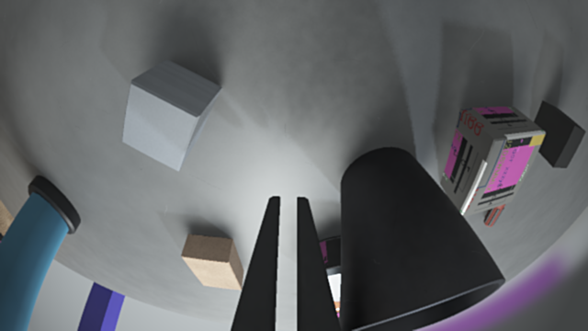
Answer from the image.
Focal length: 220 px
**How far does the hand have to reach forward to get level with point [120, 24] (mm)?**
25mm

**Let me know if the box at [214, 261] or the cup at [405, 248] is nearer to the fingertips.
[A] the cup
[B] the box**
A

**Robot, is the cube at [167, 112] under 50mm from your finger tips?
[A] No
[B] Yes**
A

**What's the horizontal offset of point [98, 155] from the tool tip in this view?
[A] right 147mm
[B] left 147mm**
B

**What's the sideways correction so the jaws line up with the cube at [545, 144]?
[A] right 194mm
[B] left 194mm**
A

